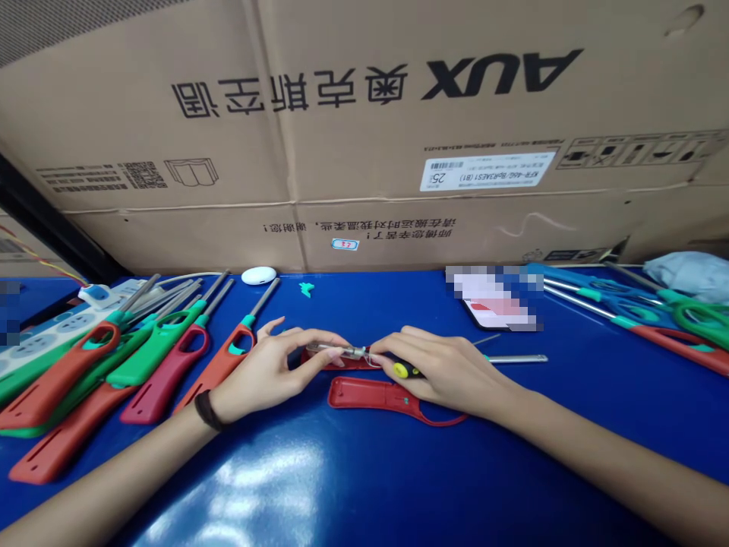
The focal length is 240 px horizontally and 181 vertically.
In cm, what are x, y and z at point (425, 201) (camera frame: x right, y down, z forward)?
(8.0, -13.0, 35.0)

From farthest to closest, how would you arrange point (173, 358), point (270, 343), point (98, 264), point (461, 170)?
point (98, 264)
point (461, 170)
point (173, 358)
point (270, 343)

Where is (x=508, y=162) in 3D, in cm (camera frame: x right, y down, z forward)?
(16.7, -17.5, 32.0)

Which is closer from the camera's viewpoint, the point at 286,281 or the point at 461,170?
the point at 461,170

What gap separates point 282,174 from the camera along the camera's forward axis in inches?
11.88

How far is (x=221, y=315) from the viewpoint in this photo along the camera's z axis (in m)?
0.34

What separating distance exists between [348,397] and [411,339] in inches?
3.93

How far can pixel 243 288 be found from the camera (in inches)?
15.64

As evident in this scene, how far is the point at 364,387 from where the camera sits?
25.1 centimetres

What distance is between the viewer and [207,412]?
17.1 centimetres

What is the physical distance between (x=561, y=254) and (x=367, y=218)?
355 millimetres

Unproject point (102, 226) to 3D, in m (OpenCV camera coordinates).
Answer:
(-0.424, -0.101, 0.336)

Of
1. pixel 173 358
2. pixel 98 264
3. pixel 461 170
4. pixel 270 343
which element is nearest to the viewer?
pixel 270 343

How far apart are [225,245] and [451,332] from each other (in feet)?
1.28

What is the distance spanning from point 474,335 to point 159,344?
38.4cm

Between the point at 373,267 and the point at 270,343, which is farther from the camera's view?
the point at 373,267

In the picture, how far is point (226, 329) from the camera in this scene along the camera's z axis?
32.1 centimetres

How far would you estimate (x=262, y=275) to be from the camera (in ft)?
1.32

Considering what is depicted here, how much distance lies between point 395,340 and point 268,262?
30.4cm

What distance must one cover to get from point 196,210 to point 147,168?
0.08 metres

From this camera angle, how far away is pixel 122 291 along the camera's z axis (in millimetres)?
332

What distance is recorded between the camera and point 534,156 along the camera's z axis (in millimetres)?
319

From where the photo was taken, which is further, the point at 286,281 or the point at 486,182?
the point at 286,281
